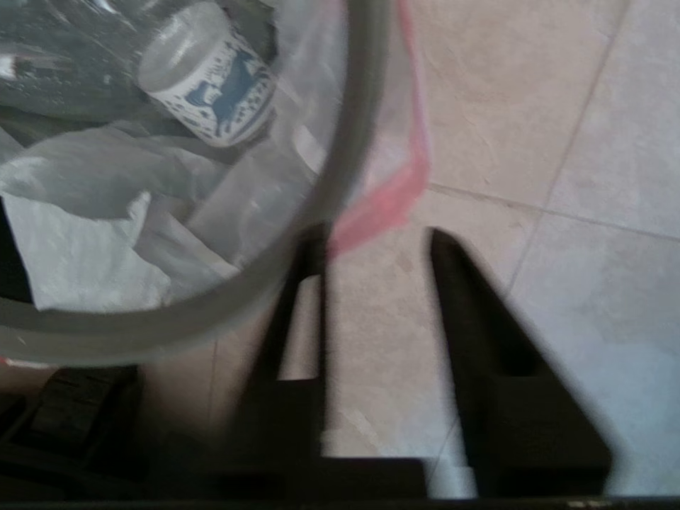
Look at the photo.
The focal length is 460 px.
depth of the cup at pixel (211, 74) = 24.6 cm
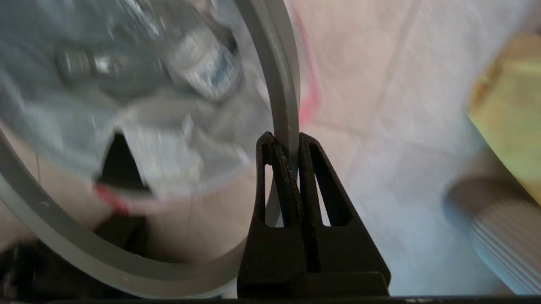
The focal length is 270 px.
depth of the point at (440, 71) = 46.8 cm
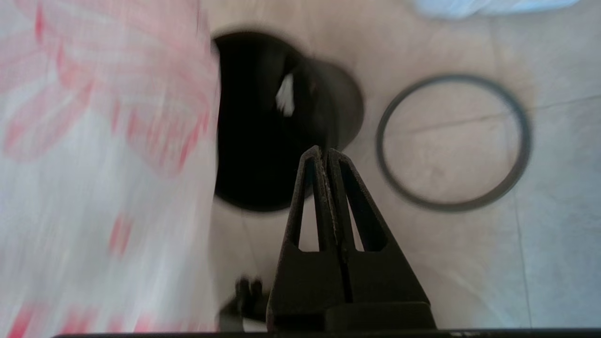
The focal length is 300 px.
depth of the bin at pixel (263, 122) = 64.8 cm
